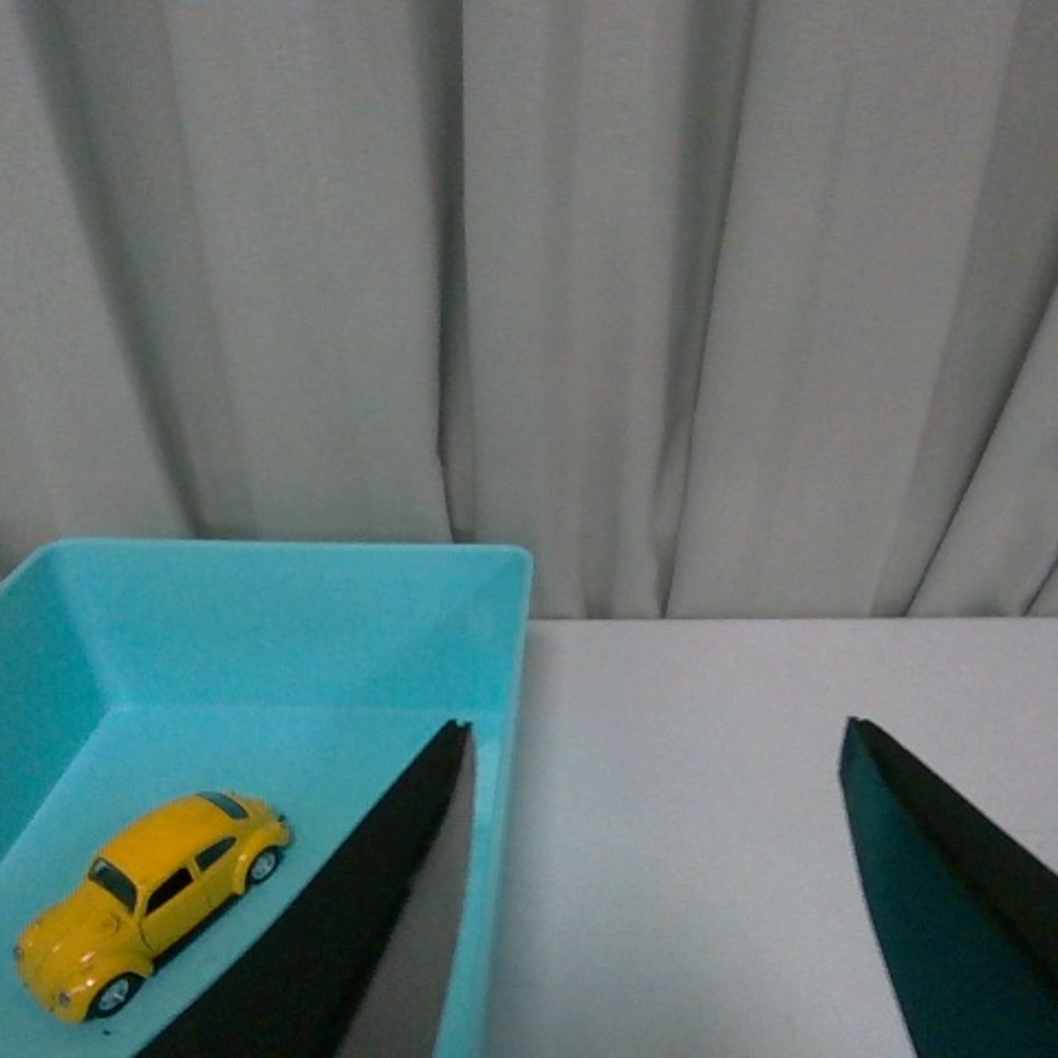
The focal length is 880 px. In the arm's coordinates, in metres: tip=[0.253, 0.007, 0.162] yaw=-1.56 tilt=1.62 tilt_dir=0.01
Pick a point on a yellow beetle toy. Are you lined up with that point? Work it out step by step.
Yellow beetle toy: at (153, 900)
Going straight down, the gripper lands: below the image
Error right in the image ≈ -0.157 m
Error up in the image ≈ 0.147 m
Image right, in the arm's axes = (cos(yaw), sin(yaw)) = (cos(-1.56), sin(-1.56)) = (0.011, -1.000)
Image up, in the arm's axes = (-sin(yaw), cos(yaw)) = (1.000, 0.011)
Move = error right * image right + error up * image up = -0.157 * (0.011, -1.000) + 0.147 * (1.000, 0.011) = (0.145, 0.159) m
Goal = tip + move = (0.253, 0.007) + (0.145, 0.159) = (0.398, 0.166) m
Distance to move = sqrt(0.145^2 + 0.159^2) = 0.215 m
Lined up (within 0.02 m)? 0.215 >= 0.02, so no
